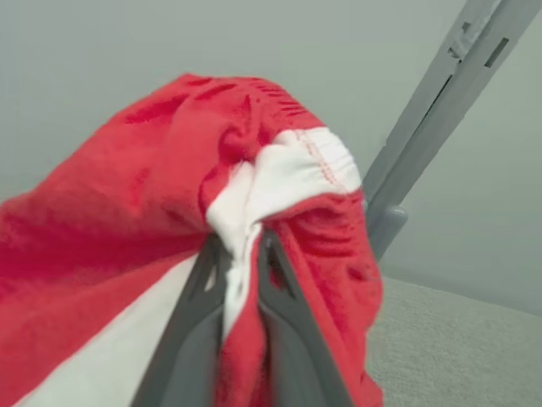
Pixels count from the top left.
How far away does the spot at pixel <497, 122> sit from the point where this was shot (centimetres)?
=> That's 53.1 centimetres.
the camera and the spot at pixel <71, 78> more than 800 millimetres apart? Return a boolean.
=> False
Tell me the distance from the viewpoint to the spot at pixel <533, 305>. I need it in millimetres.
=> 747 millimetres.
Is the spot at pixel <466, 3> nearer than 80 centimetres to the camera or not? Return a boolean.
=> True
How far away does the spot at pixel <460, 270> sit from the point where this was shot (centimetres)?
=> 70.6 centimetres or so.
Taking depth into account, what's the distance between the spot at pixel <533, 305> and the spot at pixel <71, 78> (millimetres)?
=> Looks like 850 millimetres.
